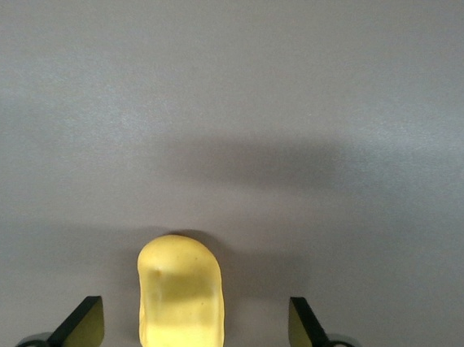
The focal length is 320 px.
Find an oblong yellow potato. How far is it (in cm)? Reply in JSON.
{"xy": [182, 310], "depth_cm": 17.0}
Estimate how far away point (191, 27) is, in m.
0.191
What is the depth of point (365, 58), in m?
0.195
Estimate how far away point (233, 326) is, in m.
0.222
